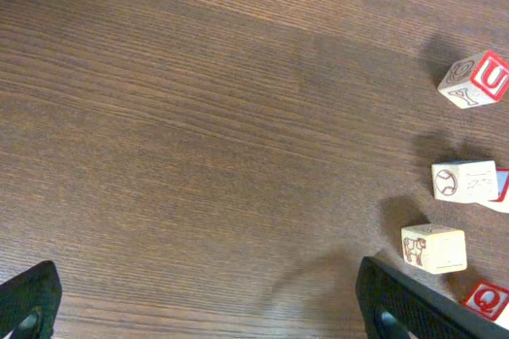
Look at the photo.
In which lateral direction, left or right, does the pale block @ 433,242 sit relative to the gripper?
right
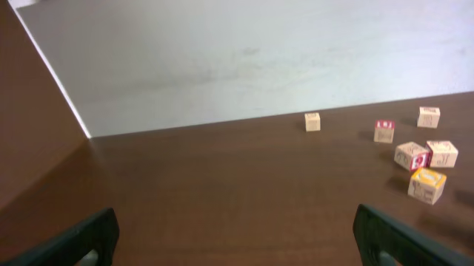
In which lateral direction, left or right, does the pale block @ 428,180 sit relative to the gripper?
right
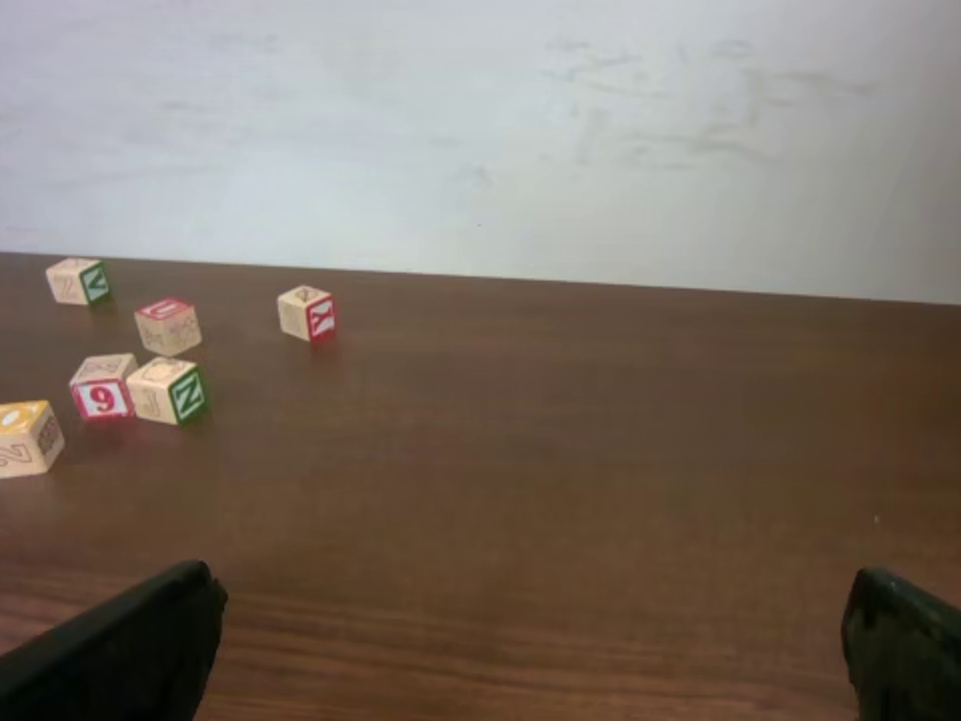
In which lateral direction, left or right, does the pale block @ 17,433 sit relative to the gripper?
left
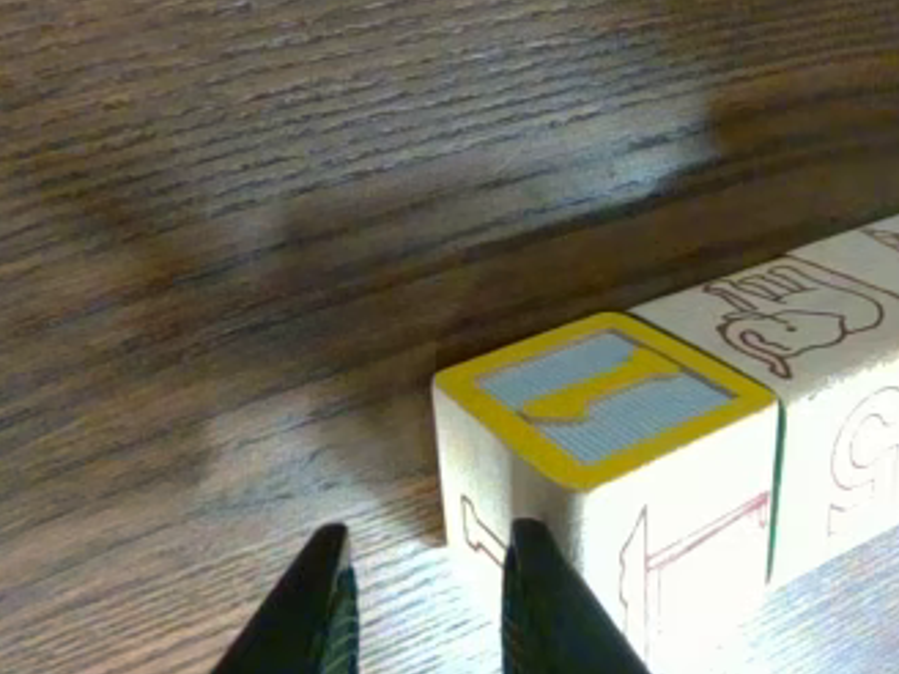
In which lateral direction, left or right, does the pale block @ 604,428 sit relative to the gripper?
right
